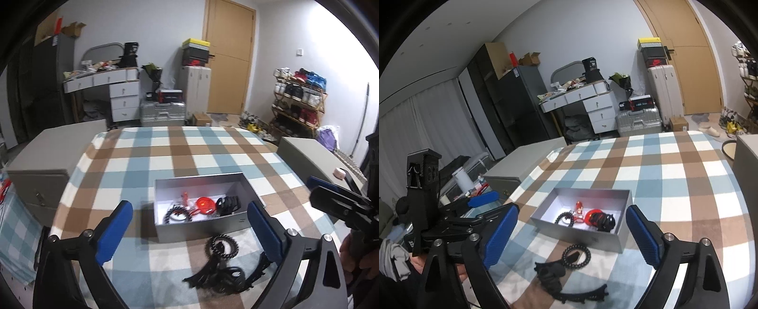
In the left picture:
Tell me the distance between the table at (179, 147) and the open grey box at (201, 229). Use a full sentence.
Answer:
The table at (179, 147) and the open grey box at (201, 229) sit about 31.5cm from each other.
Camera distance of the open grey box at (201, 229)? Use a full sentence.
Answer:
Seen from the camera, the open grey box at (201, 229) lies at a depth of 20.8cm.
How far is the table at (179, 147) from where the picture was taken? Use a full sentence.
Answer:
The camera sees the table at (179, 147) at a depth of 47.9cm.
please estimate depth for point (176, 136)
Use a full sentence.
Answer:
The camera sees point (176, 136) at a depth of 53.9cm.
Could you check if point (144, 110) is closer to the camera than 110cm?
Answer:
no
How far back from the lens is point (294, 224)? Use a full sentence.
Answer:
From where the picture was taken, point (294, 224) is about 24.9cm away.
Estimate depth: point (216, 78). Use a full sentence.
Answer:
In this image, the depth of point (216, 78) is roughly 198.9cm.
